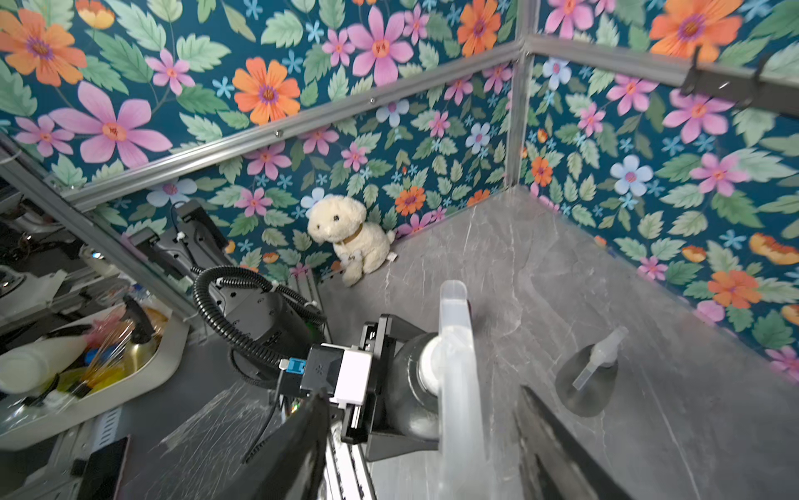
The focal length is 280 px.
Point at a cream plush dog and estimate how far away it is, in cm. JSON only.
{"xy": [337, 216], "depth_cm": 70.4}
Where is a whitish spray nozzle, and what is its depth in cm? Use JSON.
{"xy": [606, 349], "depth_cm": 37.6}
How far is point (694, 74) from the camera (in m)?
0.44
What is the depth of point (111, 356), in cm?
61.3
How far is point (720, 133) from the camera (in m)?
0.47
